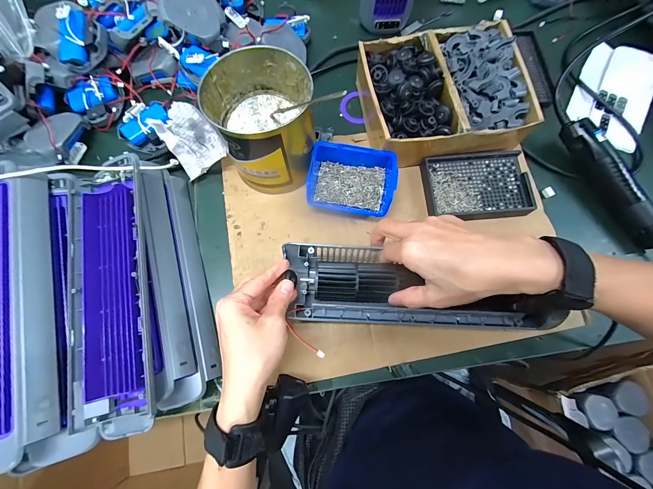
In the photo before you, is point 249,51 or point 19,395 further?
point 249,51

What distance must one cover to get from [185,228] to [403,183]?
12.08 inches

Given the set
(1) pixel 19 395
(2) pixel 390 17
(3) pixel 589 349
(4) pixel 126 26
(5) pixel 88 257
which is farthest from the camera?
(2) pixel 390 17

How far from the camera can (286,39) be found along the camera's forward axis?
432 mm

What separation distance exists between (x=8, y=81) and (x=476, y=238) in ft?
2.02

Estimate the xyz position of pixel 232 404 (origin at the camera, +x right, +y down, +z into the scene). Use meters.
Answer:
(-0.078, 0.134, 0.237)

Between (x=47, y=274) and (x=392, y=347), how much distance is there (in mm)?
386

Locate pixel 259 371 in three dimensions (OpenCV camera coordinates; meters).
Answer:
(-0.057, 0.109, 0.243)

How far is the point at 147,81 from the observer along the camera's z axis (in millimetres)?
444

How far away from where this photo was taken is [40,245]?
0.30 metres

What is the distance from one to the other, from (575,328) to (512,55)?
361mm

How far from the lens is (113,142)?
432 mm

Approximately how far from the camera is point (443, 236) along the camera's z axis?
250 mm

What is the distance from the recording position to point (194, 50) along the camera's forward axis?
42.6 centimetres

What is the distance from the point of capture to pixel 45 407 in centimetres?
26.2

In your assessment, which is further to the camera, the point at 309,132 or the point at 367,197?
the point at 367,197

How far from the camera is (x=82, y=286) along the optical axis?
29.8 cm

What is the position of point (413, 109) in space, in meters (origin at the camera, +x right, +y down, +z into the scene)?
(0.113, -0.173, 0.366)

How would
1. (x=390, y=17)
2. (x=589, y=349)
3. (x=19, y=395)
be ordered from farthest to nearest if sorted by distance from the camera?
(x=390, y=17) → (x=589, y=349) → (x=19, y=395)

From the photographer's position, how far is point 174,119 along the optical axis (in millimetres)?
363

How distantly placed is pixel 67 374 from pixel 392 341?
1.125 ft

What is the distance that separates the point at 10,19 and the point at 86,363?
519 millimetres

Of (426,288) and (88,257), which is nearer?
(426,288)
